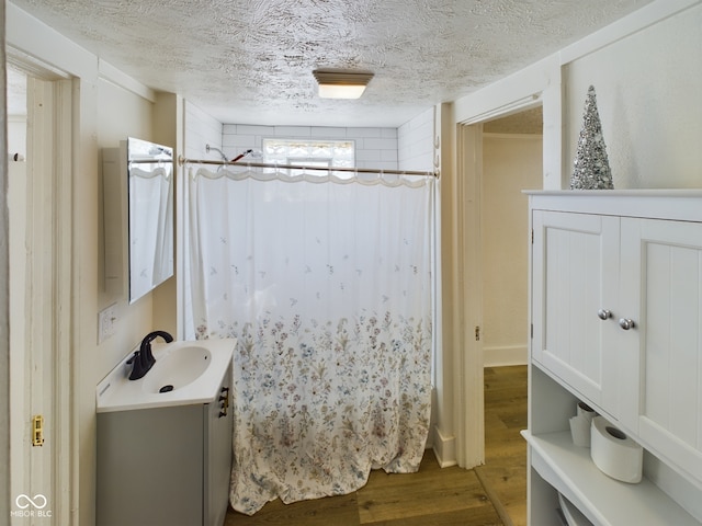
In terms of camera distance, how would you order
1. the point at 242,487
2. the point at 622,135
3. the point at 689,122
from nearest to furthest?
the point at 689,122 < the point at 622,135 < the point at 242,487

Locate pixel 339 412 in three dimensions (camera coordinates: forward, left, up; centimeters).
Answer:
(233, 7, -90)

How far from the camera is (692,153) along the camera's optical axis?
3.43 feet

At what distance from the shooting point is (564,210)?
3.81 feet

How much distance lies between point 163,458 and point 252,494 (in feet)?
2.60

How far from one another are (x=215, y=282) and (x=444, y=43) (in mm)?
1612

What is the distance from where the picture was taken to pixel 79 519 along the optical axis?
1.43 metres

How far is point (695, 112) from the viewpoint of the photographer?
3.40 ft

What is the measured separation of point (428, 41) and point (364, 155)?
189 centimetres

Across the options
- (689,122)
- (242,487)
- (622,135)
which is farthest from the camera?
(242,487)

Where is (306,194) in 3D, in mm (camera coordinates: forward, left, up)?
(2213, 255, 393)

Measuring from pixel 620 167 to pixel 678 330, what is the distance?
2.17 feet

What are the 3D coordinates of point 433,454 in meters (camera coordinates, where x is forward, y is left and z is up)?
(2.53, -0.54, -1.26)

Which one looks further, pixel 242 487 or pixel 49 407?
pixel 242 487

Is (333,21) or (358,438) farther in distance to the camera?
(358,438)

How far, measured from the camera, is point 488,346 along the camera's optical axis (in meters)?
3.96

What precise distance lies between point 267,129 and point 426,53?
194 centimetres

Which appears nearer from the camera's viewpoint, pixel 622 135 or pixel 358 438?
pixel 622 135

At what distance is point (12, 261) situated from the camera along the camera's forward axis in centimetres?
142

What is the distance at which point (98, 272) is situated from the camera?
61.0 inches

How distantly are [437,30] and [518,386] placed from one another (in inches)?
125

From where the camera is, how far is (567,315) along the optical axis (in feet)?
3.86

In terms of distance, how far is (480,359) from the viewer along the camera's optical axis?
234 centimetres
